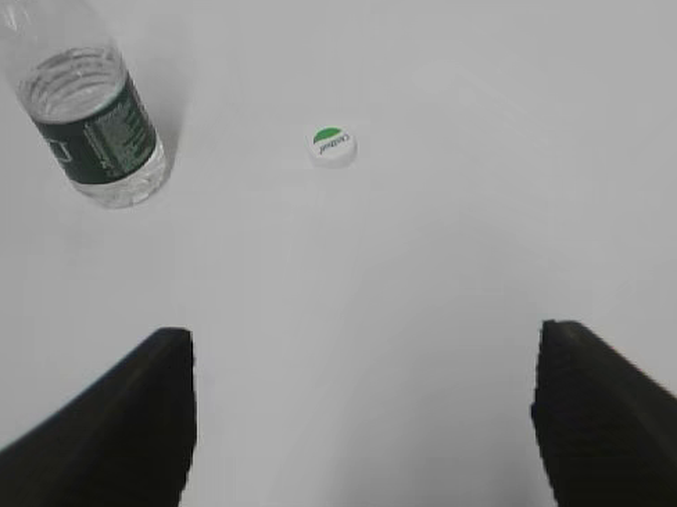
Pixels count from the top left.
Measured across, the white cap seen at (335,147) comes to 3 cm.
